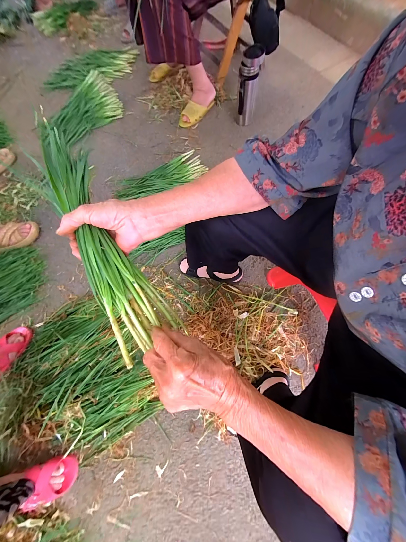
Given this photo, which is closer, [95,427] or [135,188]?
[95,427]

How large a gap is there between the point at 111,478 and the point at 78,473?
0.324 feet

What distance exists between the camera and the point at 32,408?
1.992 ft

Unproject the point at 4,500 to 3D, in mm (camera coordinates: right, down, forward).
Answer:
(-465, 540, 454)

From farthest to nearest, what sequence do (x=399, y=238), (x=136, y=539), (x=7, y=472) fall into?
(x=7, y=472) > (x=136, y=539) > (x=399, y=238)

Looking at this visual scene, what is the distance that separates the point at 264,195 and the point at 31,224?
96.1 centimetres

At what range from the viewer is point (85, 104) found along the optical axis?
0.885 m

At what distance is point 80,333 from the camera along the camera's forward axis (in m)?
0.637

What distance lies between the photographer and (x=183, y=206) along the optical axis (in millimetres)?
257

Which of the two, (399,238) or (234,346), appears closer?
(399,238)

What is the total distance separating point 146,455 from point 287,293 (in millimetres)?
677

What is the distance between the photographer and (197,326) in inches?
26.04

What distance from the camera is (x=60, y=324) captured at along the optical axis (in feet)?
2.233

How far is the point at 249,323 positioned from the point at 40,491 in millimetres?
737

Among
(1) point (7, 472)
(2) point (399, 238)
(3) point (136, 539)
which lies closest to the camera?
(2) point (399, 238)

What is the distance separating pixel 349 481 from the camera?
0.553 ft

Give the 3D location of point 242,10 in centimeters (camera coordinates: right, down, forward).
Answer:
(16.6, -107.0, 79.5)

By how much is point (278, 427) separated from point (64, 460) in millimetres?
728

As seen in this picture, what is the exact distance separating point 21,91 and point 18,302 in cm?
125.1

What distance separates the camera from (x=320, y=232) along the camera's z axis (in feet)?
1.005

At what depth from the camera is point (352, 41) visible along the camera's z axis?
0.995m

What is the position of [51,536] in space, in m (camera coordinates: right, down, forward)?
(-0.403, 0.710, 0.517)

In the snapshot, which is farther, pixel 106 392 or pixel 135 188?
pixel 135 188
